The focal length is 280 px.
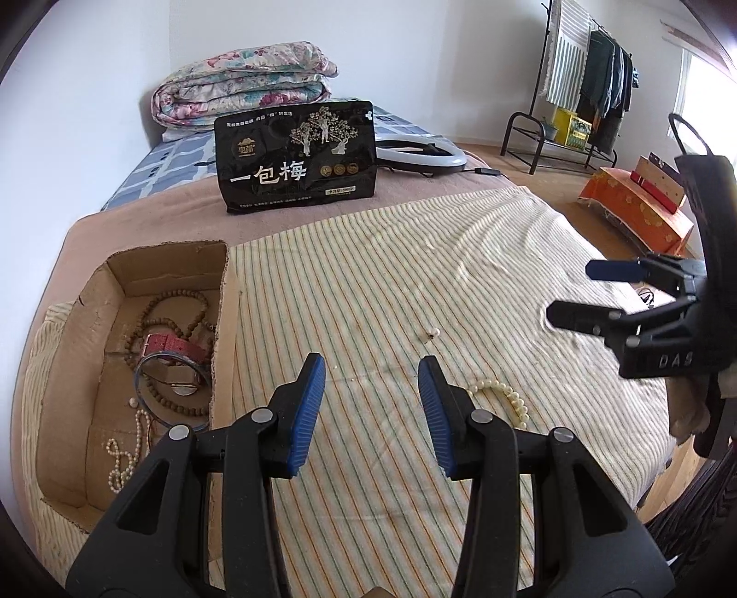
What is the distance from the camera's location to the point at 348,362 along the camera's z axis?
23.0cm

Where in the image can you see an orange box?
(635, 206)

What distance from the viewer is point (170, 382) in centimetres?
18.7

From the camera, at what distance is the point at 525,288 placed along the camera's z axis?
0.308 m

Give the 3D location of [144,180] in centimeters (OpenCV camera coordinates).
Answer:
(-60.3, -29.8, 53.9)

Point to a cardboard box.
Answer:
(60,368)

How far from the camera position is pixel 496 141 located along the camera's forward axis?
1.869 metres

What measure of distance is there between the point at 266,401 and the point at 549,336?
0.936 feet

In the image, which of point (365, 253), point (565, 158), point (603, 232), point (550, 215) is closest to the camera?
point (365, 253)

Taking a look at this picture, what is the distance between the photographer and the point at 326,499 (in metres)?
0.154

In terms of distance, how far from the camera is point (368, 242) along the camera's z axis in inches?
13.48

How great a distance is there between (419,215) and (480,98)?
6.138ft

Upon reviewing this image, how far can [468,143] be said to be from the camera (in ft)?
6.012

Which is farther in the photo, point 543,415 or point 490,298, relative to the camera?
point 490,298

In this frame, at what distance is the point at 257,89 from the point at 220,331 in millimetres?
1075

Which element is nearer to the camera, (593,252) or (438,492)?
(438,492)

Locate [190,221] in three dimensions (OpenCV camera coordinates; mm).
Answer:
(-277, -108, 366)

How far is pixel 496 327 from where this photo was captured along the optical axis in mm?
265

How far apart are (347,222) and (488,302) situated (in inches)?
8.03

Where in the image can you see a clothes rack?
(584, 88)
